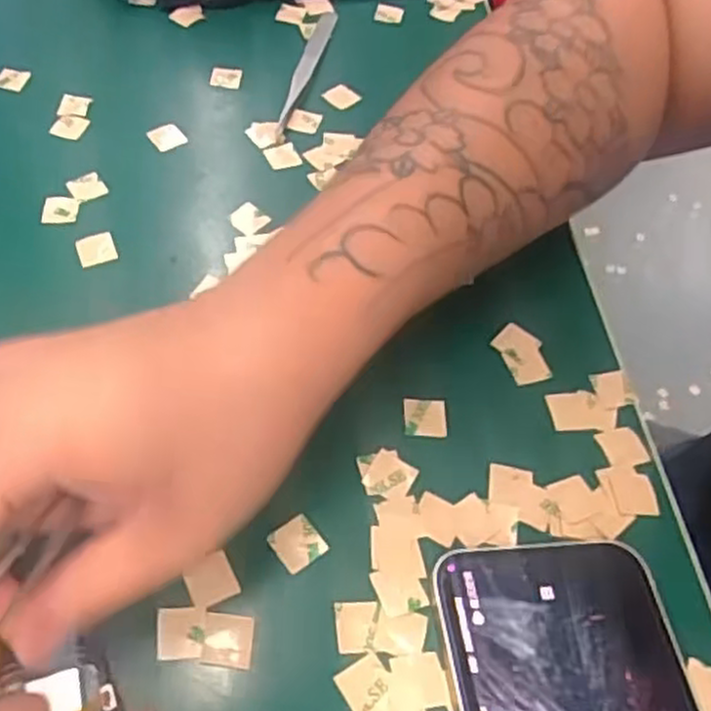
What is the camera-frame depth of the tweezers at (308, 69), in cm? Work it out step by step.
Edges: (334, 11), (273, 141)
Physical size across the view ≈ 7.6 cm
Size in pixels = √((334 - 273)² + (141 - 11)²) = 144 px
Focal length ≈ 750 px
Distance = focal length · physical size / size in pixels = 750 · 7.6 / 144 = 39.6 cm
